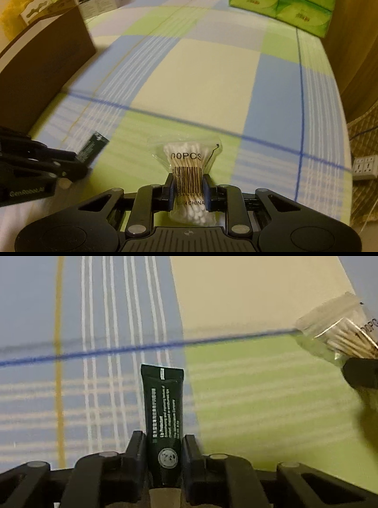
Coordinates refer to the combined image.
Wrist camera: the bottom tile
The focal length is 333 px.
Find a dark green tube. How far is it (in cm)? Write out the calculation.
Location: (162, 415)
Edges: (146, 426), (183, 426)
Size in pixels = 183 - 146 = 37 px
Real size: about 1.5 cm
Depth = focal length * real size / size in pixels = 333 * 1.5 / 37 = 13.5 cm
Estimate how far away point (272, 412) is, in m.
0.17
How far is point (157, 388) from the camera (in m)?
0.13
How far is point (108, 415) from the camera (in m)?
0.16
